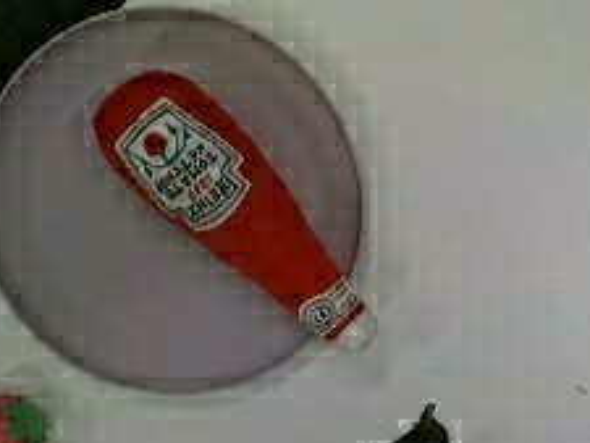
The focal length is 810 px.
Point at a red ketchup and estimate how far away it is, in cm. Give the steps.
Location: (182, 150)
Edge pixels: (209, 247), (278, 178)
Size in the image = √((278 - 209)² + (247 - 178)²) = 98 px
Actual size ≈ 6.0 cm
Depth = focal length × actual size / size in the image = 810 × 6.0 / 98 = 49.6 cm
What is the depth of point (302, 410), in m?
0.53
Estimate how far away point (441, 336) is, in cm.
53.4
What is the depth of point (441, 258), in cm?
53.1
